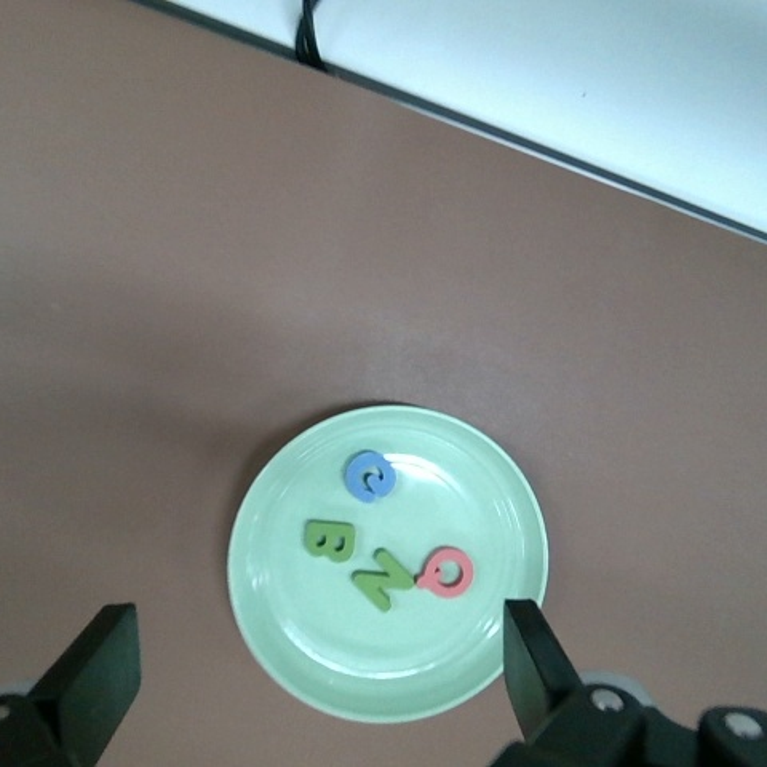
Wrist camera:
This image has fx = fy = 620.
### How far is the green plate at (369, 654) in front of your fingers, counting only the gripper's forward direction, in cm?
21.8 cm in the pointing direction.

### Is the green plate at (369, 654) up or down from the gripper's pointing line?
Move down.

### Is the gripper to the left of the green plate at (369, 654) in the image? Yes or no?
yes

